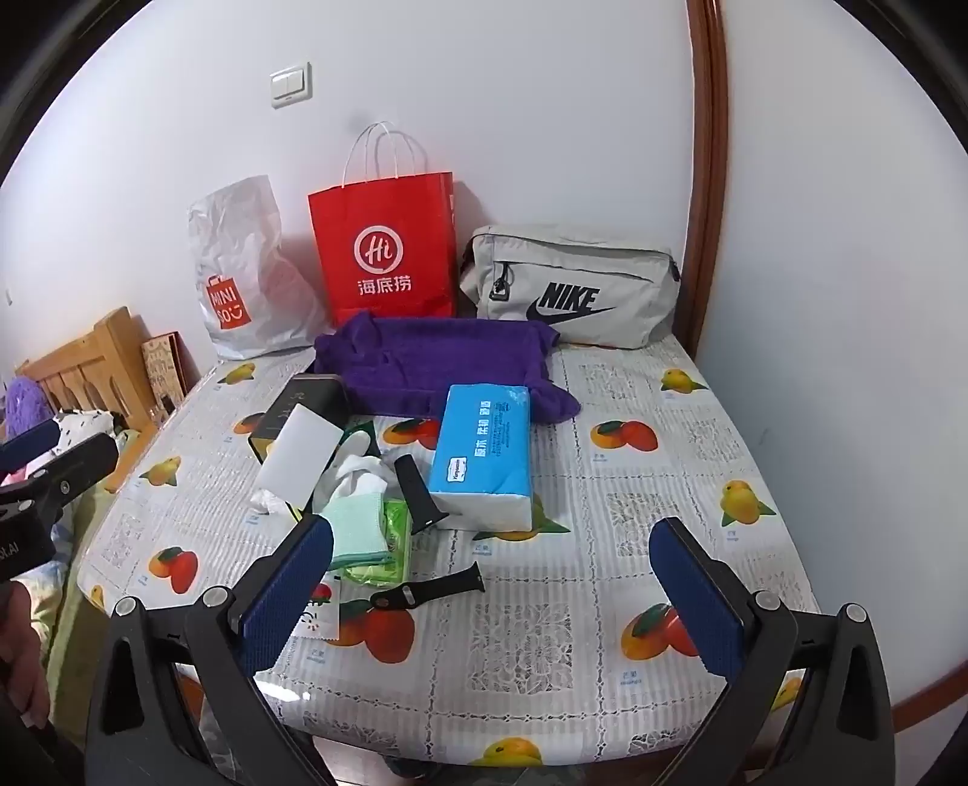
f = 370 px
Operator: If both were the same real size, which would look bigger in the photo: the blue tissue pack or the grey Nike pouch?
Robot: the blue tissue pack
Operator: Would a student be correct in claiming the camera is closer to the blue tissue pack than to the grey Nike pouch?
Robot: yes
